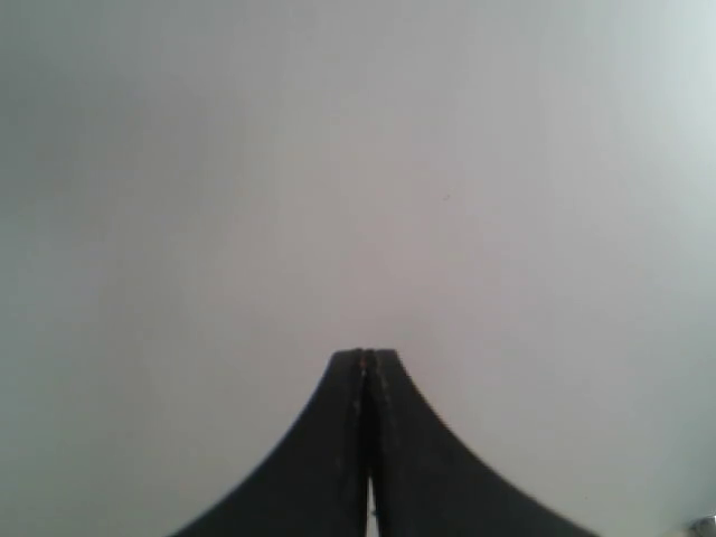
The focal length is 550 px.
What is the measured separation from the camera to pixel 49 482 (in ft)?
1.83

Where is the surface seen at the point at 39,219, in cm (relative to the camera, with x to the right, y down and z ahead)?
(-30.3, -2.3, 53.3)

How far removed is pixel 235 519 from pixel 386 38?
643mm

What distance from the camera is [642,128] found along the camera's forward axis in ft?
2.54

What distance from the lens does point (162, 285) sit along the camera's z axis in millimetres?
573

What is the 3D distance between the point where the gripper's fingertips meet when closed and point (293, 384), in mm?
528

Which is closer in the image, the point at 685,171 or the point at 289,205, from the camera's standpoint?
the point at 289,205

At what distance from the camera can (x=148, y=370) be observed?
1.885 feet

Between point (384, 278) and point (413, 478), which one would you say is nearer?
point (413, 478)

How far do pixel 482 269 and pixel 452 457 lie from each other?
2.116 ft

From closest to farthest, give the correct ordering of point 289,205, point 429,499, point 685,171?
1. point 429,499
2. point 289,205
3. point 685,171

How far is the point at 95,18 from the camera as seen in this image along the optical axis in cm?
53.8

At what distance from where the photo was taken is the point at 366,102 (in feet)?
2.10

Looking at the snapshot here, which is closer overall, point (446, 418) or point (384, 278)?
point (384, 278)

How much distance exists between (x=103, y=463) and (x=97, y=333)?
0.451 ft

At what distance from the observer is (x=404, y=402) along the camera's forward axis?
3.61 inches

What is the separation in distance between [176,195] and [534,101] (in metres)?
0.46

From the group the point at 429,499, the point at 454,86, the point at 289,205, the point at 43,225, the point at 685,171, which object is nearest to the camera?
the point at 429,499

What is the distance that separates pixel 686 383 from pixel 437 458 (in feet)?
3.21

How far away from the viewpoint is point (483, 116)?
2.275 feet

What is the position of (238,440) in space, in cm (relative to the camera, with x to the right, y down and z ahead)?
(-12.9, 21.6, 61.0)

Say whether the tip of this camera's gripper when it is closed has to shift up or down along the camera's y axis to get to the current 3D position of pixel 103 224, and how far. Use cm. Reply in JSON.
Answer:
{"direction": "up", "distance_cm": 5.1}

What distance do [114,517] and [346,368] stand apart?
60.0cm

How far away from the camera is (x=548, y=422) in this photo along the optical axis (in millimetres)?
795

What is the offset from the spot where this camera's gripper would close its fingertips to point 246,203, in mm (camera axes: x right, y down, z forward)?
(-120, -76, 477)

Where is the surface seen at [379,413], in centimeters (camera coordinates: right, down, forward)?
(0.4, 2.8, 9.2)

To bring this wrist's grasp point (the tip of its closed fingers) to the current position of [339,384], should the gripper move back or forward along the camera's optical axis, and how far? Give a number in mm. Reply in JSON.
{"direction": "back", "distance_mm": 20}
